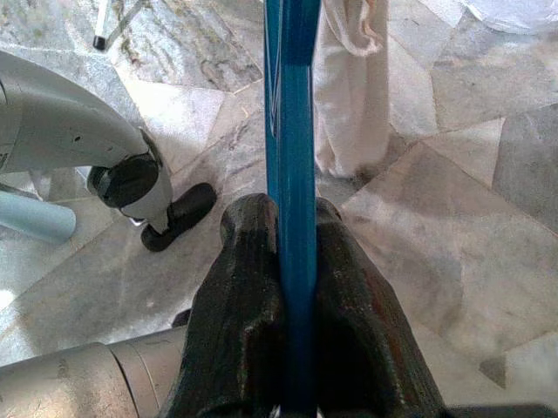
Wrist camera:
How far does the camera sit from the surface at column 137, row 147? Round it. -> 41 cm
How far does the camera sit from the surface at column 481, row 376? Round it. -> 66 cm
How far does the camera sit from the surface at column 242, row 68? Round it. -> 88 cm
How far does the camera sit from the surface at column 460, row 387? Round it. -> 66 cm
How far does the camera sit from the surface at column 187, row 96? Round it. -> 88 cm
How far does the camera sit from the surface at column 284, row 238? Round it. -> 6 cm
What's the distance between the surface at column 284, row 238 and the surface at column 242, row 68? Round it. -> 89 cm
